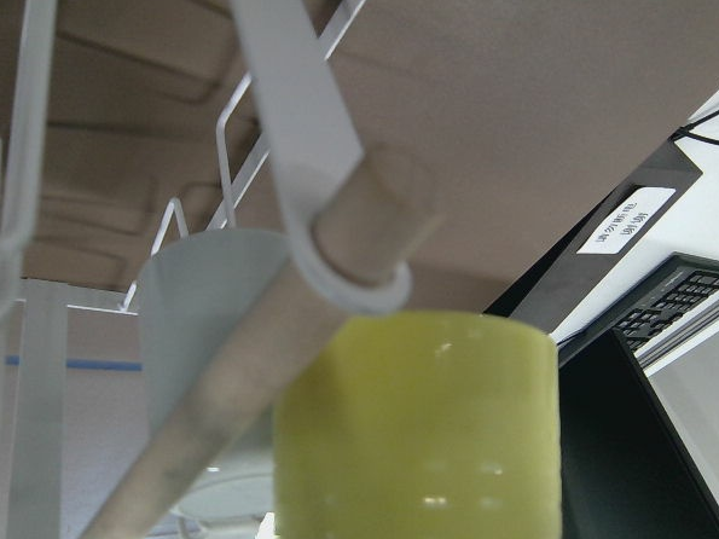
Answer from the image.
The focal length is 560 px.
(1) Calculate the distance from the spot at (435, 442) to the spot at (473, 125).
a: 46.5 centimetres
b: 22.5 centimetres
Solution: b
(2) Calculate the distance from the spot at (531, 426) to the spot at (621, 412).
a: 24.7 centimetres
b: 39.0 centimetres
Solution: b
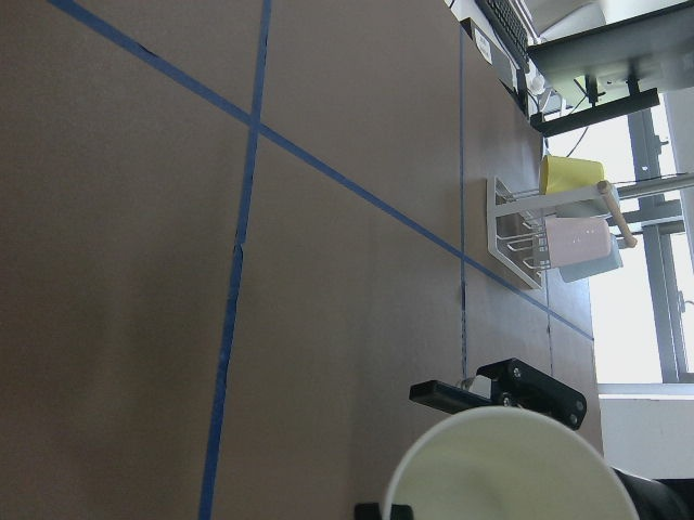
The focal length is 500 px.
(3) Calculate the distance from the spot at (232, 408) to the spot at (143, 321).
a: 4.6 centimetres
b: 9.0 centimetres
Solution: b
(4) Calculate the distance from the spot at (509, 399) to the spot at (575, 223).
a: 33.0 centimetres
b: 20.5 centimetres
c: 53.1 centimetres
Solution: c
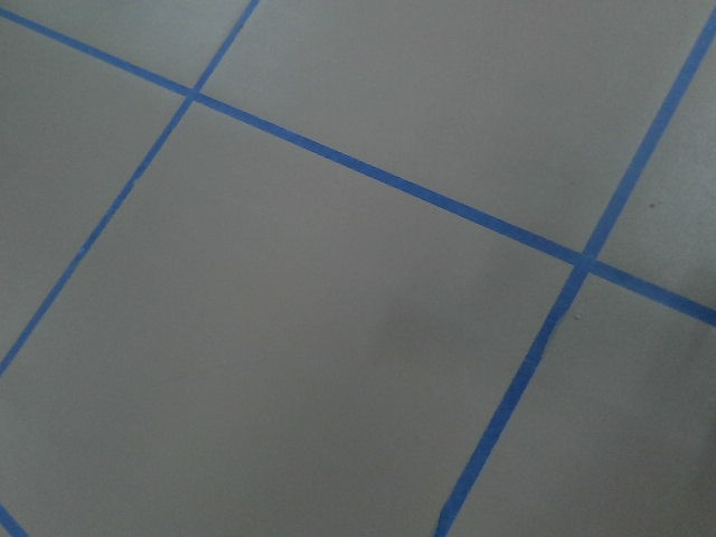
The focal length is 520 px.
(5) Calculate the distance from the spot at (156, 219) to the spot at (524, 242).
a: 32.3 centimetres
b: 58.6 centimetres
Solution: a
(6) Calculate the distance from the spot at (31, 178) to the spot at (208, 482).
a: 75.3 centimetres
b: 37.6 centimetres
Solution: b
